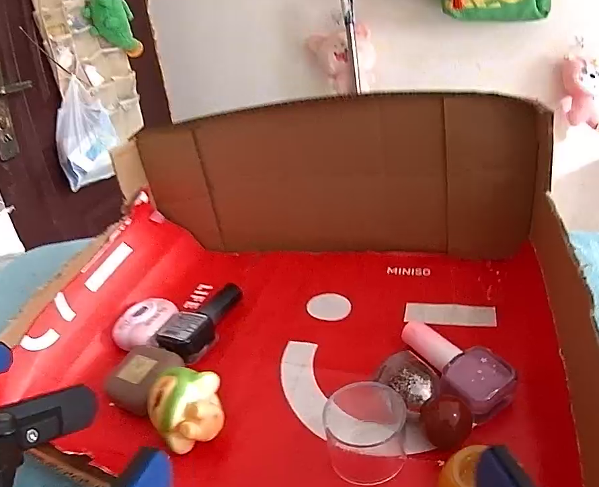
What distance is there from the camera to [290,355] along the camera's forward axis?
10.19 inches

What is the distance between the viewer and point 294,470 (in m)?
0.184

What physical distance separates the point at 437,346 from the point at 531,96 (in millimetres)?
1245

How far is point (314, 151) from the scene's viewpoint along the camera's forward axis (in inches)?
13.04

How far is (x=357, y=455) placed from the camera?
162 millimetres

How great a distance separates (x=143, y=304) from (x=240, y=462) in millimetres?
162

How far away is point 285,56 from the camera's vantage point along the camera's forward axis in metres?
1.292

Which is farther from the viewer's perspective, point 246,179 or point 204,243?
point 204,243

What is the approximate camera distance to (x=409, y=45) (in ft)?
3.833

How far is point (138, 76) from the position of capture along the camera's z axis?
1.278 meters

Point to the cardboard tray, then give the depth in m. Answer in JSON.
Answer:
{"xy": [583, 342], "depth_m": 0.150}

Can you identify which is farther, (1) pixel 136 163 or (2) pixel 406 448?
(1) pixel 136 163

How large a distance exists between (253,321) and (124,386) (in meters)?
0.107

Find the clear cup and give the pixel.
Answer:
[365,432]

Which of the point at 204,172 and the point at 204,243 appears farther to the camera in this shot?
the point at 204,243

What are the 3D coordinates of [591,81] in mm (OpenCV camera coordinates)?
(852, -555, 956)

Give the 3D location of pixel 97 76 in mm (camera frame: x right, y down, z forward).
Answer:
(-587, -525, 1053)

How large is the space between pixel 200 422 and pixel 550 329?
0.206 metres

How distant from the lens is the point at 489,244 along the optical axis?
0.313 m
